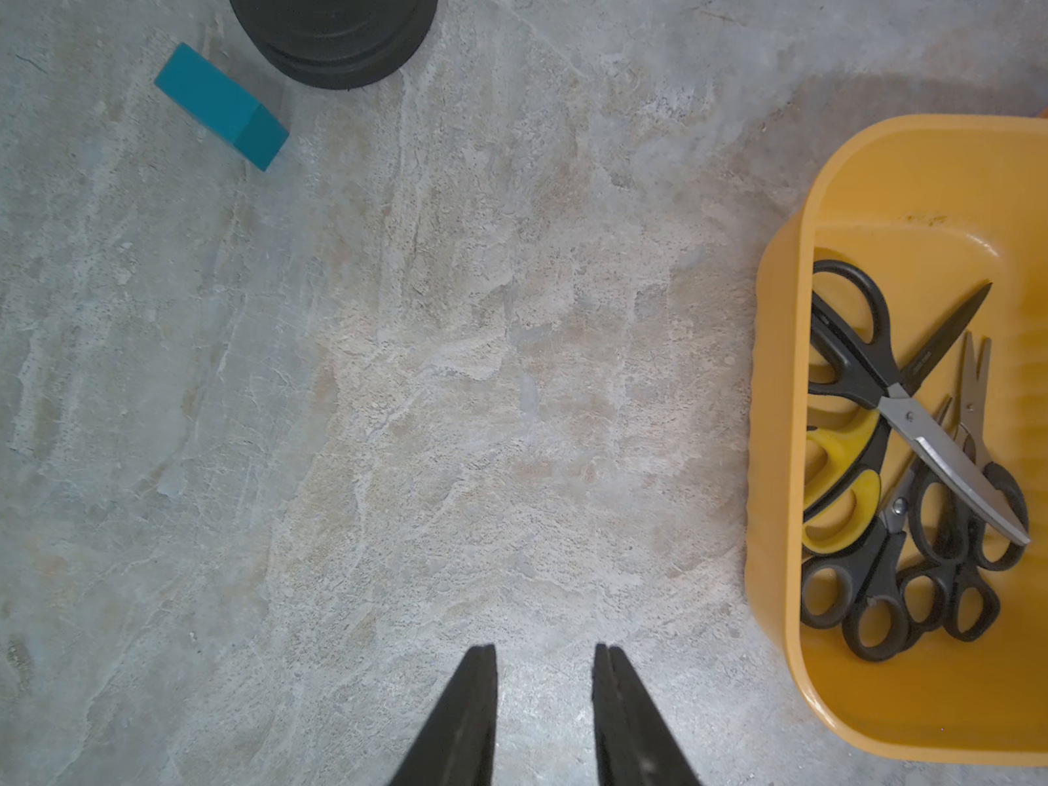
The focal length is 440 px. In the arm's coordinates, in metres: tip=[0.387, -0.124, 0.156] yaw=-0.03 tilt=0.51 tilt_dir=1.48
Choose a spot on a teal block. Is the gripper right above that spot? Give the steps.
Teal block: pixel (191, 80)
Going straight down, the gripper lands at: (542, 518)
Error right in the image ~ -0.170 m
Error up in the image ~ 0.205 m
Image right, in the arm's axes = (cos(yaw), sin(yaw)) = (cos(-0.03), sin(-0.03)) = (1.000, -0.030)
Image up, in the arm's axes = (-sin(yaw), cos(yaw)) = (0.030, 1.000)
Move = error right * image right + error up * image up = -0.170 * (1.000, -0.030) + 0.205 * (0.030, 1.000) = (-0.164, 0.210) m
Target = tip + move = (0.387, -0.124) + (-0.164, 0.210) = (0.223, 0.086) m
Length of the move = sqrt((-0.164)**2 + 0.210**2) = 0.266 m
Lined up (within 0.02 m)? 0.266 >= 0.02, so no
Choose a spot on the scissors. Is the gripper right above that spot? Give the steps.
Scissors: pixel (868, 374)
Going straight down, the gripper lands at: (542, 518)
Error right in the image ~ 0.167 m
Error up in the image ~ 0.070 m
Image right, in the arm's axes = (cos(yaw), sin(yaw)) = (cos(-0.03), sin(-0.03)) = (1.000, -0.030)
Image up, in the arm's axes = (-sin(yaw), cos(yaw)) = (0.030, 1.000)
Move = error right * image right + error up * image up = 0.167 * (1.000, -0.030) + 0.070 * (0.030, 1.000) = (0.169, 0.065) m
Target = tip + move = (0.387, -0.124) + (0.169, 0.065) = (0.556, -0.059) m
Length of the move = sqrt(0.169**2 + 0.065**2) = 0.181 m
Lined up (within 0.02 m)? 0.181 >= 0.02, so no
